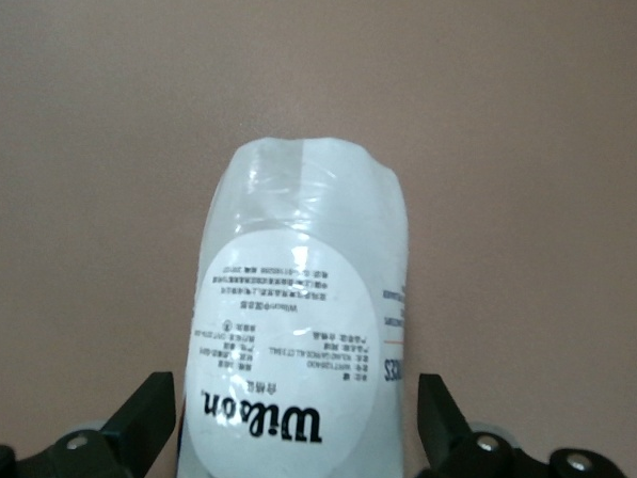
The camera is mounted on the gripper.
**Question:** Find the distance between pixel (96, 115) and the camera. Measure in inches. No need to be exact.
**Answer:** 9 inches

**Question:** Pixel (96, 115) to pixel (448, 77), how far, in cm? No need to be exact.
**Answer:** 18 centimetres

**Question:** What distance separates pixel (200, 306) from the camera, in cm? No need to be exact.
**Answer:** 13 centimetres

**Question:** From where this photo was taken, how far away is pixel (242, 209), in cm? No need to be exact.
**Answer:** 13 centimetres

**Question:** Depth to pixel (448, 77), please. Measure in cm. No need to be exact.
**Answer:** 21 centimetres

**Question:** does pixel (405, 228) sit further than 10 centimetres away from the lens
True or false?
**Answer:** true

